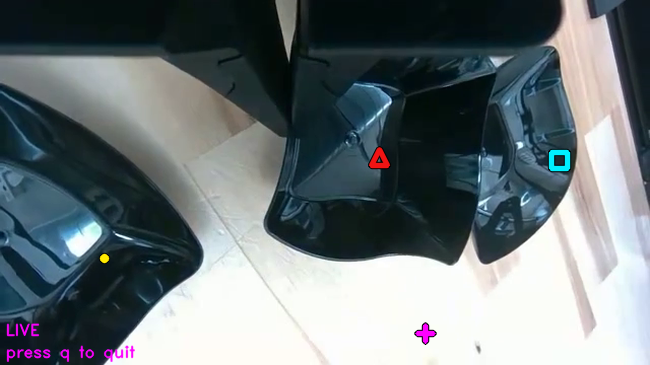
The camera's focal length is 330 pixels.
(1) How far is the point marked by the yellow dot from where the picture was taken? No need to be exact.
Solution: 95 mm from the camera.
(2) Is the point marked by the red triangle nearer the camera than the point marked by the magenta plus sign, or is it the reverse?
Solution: Should be the point marked by the red triangle.
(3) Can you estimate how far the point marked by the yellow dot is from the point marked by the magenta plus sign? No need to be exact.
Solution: Straight line: 154 mm.
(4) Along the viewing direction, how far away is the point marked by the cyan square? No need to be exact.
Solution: Close to 167 mm.
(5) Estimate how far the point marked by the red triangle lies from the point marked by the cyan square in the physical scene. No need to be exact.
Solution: About 103 mm apart.
